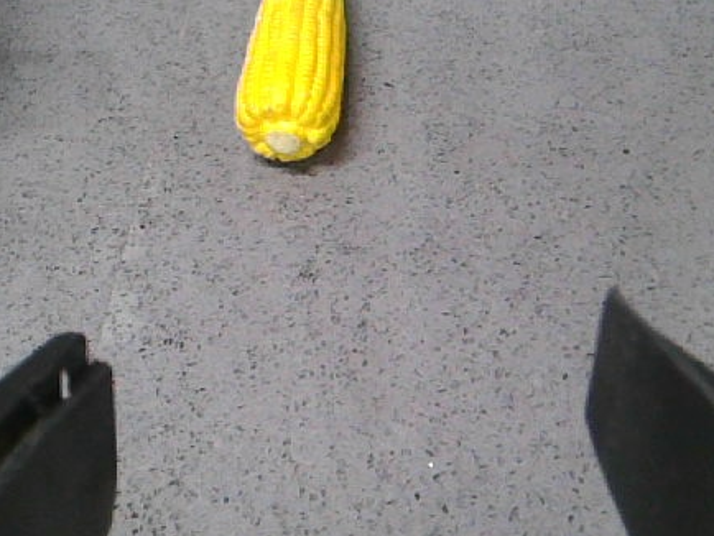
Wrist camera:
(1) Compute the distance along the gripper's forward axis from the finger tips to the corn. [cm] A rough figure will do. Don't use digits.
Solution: Twenty-seven centimetres
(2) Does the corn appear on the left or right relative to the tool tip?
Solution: Left
